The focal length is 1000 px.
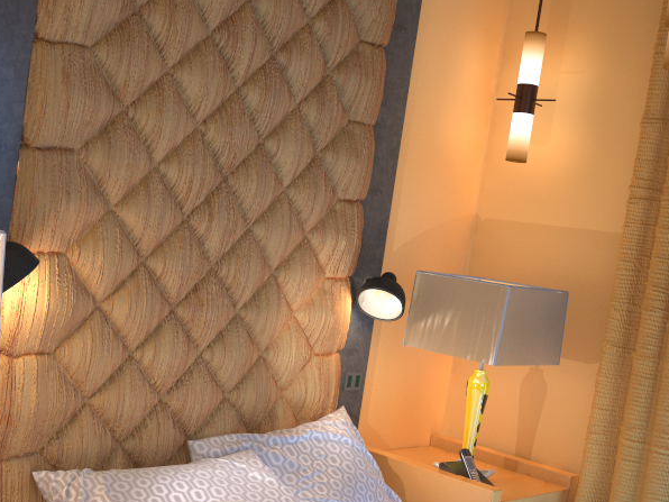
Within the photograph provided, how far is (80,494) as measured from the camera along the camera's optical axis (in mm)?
2729

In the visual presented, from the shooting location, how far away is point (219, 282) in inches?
130

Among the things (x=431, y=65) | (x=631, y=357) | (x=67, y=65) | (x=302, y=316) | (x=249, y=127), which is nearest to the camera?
(x=67, y=65)

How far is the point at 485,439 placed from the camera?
4.44 metres

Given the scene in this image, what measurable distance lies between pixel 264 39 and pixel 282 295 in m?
0.88

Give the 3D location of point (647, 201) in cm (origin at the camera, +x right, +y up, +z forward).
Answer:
(119, 19, 388)

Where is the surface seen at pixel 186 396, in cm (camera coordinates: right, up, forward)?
(-48, -48, 322)

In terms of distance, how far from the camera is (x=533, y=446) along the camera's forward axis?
4.29m

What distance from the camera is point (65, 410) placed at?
9.39ft

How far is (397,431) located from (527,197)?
1.17 meters

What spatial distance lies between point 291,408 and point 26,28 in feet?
5.55

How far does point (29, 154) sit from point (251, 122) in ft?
2.79

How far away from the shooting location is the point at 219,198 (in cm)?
324

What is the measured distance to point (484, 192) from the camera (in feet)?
14.9

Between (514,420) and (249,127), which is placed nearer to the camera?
(249,127)

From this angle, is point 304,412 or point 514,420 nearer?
point 304,412

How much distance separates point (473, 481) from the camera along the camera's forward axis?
12.2ft

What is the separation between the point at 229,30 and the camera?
3184mm

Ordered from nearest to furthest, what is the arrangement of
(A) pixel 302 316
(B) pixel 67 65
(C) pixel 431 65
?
(B) pixel 67 65 < (A) pixel 302 316 < (C) pixel 431 65

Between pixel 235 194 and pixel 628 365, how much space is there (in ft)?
5.58

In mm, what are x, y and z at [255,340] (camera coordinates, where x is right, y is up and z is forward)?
(-278, -316, 3477)

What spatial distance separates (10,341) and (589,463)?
2314mm
